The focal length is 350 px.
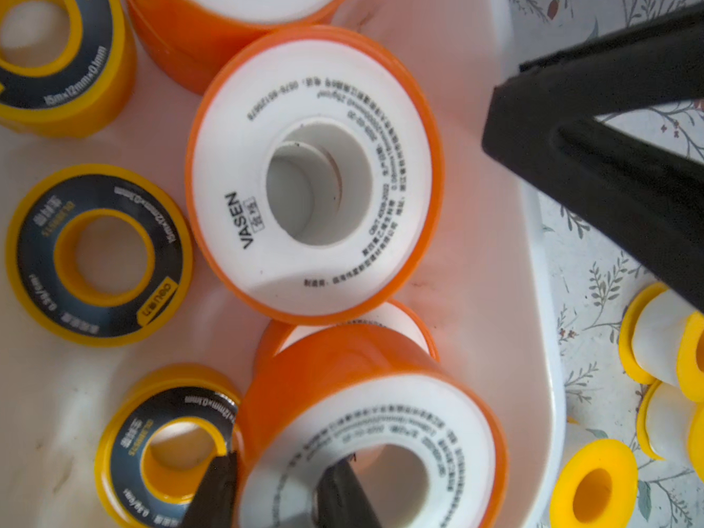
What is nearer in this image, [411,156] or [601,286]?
[411,156]

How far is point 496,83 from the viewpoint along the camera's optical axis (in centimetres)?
10.2

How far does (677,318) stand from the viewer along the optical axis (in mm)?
217

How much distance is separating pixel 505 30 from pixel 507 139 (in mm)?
27

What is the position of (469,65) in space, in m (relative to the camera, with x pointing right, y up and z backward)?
(0.031, 0.051, -0.106)

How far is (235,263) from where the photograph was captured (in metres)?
0.081

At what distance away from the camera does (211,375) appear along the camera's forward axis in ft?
0.398

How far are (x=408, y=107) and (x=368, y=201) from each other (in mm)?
24

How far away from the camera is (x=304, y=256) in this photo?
0.090 m

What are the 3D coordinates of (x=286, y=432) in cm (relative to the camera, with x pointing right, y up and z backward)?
(-1.4, -3.3, -7.3)

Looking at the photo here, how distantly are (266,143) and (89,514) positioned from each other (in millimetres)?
133

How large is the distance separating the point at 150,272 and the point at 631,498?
25.2cm

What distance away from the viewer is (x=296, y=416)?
73 millimetres

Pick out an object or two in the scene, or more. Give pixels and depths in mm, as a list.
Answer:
- orange roll (451,452): 89 mm
- orange rolls (243,217): 82 mm

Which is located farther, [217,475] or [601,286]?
[601,286]

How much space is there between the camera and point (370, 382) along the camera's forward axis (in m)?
0.078

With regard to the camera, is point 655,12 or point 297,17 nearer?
point 297,17

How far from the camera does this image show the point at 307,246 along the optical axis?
0.299ft
